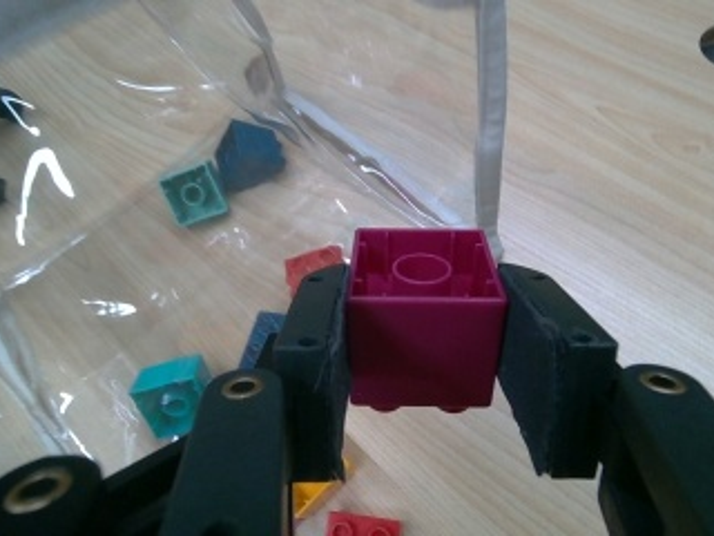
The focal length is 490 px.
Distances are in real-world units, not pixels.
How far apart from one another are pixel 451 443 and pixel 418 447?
16mm

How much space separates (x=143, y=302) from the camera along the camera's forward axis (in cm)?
29.2

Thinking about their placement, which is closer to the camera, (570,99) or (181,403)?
(181,403)

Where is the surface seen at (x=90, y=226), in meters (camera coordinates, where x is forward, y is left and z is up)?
(0.324, 0.174, 0.027)

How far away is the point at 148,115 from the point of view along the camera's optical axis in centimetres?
36.5

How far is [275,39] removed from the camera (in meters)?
0.384

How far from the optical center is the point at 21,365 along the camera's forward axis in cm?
28.6

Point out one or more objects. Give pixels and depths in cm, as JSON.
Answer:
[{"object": "dark red block", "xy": [422, 316], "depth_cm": 8.5}, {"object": "tabletop", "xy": [690, 202], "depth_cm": 26.7}]

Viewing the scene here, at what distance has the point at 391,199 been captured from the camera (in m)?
0.297

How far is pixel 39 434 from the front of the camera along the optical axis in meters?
0.265

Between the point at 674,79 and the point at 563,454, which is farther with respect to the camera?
the point at 674,79

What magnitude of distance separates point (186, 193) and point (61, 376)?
0.411ft

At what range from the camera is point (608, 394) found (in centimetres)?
6.9

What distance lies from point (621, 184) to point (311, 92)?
21.7 cm

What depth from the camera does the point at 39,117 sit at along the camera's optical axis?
0.382 metres

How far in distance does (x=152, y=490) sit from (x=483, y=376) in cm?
5.8

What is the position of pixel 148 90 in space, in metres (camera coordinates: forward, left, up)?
(0.377, 0.159, 0.136)

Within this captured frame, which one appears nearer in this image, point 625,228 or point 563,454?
point 563,454
